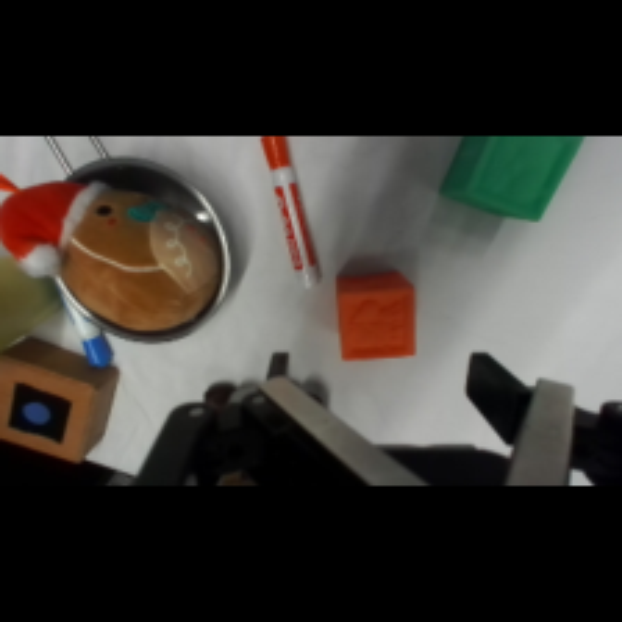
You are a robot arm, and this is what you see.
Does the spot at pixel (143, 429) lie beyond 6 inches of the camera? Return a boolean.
True
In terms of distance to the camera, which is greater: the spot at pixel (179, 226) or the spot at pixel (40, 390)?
The spot at pixel (40, 390)
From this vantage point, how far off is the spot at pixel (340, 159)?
10.3 inches
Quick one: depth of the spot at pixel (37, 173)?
10.7 inches
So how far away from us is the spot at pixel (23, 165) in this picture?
10.6 inches
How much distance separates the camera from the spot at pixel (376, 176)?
10.4 inches
